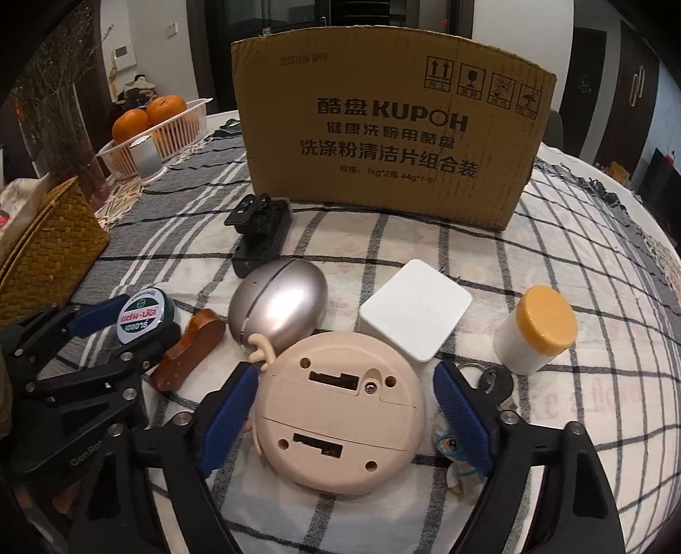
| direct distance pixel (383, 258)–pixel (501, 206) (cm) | 11.0 |
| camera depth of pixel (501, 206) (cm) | 17.7 |
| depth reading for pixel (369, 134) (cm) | 15.8 |
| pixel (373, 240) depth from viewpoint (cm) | 19.3 |
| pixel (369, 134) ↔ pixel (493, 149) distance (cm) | 8.9 |
